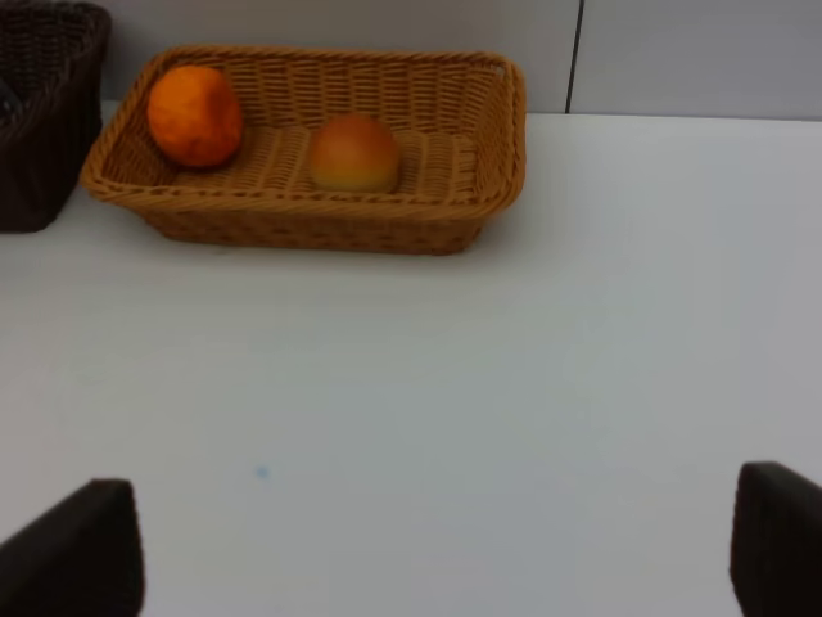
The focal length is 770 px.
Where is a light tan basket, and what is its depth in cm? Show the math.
Pixel: (297, 219)
Edge pixels: (95, 143), (524, 156)
Size in pixels = √((524 - 95)² + (156 - 143)²) = 429 px
Actual size ≈ 29.4 cm
Distance from the camera = focal length · actual size / size in pixels = 770 · 29.4 / 429 = 52.8 cm
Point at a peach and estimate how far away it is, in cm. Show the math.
Pixel: (353, 153)
Edge pixels: (309, 148), (403, 156)
Size in pixels = √((403 - 309)² + (156 - 148)²) = 94 px
Actual size ≈ 6.8 cm
Distance from the camera = focal length · actual size / size in pixels = 770 · 6.8 / 94 = 55.7 cm
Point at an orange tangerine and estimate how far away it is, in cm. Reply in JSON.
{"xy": [194, 116], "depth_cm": 56.4}
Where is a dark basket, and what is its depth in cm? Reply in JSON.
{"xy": [39, 116], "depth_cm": 52.1}
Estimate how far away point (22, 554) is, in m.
0.093
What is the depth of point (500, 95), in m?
0.589
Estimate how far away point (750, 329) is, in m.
0.487
